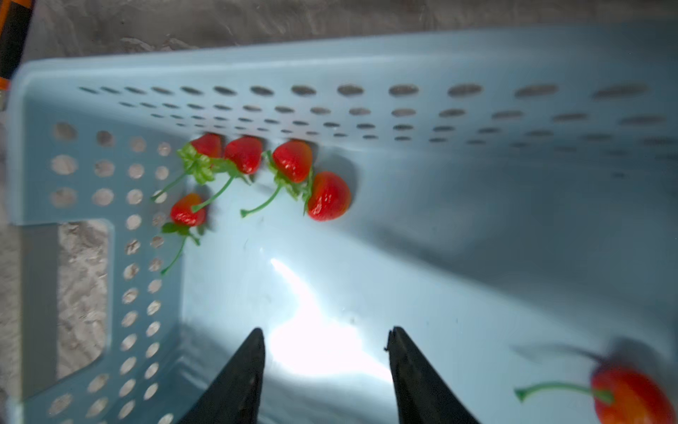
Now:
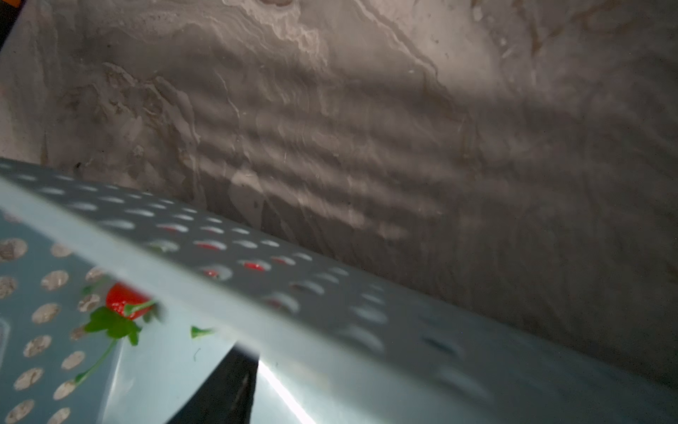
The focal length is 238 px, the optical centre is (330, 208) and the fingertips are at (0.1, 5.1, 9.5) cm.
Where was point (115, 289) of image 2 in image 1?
[176, 206]
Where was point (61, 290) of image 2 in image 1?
[139, 205]
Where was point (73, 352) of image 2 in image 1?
[155, 257]
